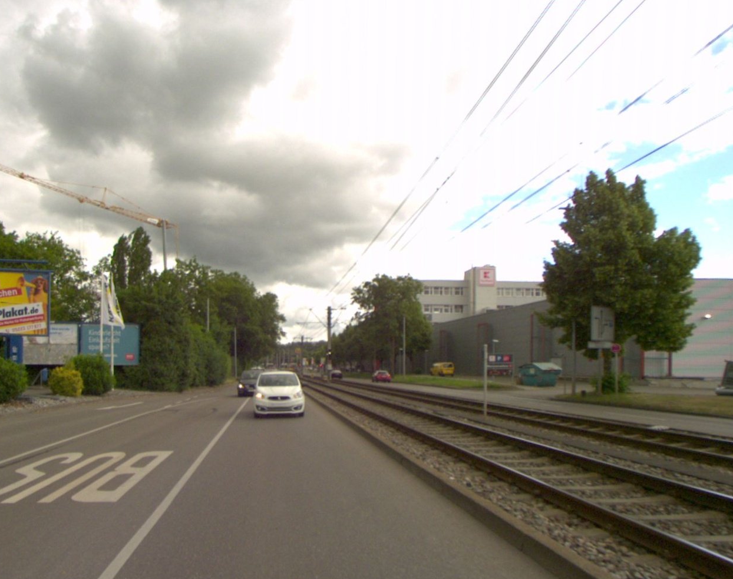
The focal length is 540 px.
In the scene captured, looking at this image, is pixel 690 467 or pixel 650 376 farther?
pixel 650 376

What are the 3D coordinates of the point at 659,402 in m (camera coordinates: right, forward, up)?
(12.00, 24.90, -4.98)

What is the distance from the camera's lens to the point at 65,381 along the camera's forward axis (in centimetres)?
2223

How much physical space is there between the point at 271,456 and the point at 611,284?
79.3ft

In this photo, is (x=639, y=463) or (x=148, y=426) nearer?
(x=639, y=463)

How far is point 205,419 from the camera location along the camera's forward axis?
16941 millimetres

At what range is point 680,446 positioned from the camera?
11.5m

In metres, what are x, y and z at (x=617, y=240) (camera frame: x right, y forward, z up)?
(11.36, 28.68, 2.06)

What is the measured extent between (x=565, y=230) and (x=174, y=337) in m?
24.3

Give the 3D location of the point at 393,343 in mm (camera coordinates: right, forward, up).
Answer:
(3011, 76563, -7682)

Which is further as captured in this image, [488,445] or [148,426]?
[148,426]

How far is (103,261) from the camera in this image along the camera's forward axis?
34.5 metres

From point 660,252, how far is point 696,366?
97.0ft

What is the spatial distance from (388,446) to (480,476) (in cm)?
268

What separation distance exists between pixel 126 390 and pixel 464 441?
2675 centimetres

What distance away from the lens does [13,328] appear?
19.4 meters

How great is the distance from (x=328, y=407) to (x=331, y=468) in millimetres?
10797

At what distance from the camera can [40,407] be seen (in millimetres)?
17971

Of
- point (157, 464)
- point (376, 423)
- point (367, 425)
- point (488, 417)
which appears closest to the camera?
point (157, 464)

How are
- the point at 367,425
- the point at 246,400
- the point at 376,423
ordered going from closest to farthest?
the point at 367,425 → the point at 376,423 → the point at 246,400

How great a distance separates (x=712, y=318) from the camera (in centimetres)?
5399

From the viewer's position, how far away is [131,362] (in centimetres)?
3292

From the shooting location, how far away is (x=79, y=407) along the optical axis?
20.7 metres
